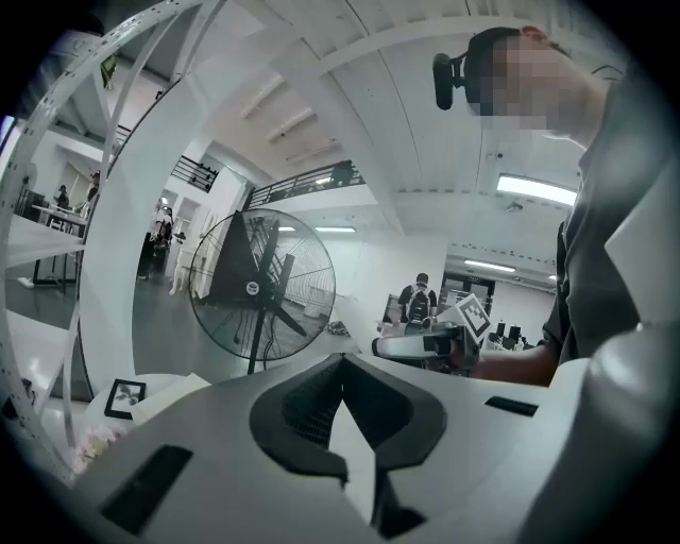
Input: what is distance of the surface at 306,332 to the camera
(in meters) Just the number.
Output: 0.77
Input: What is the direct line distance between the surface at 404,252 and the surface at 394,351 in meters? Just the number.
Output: 3.33
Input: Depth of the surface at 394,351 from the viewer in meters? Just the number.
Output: 0.21
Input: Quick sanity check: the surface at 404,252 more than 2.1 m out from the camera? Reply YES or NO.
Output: YES
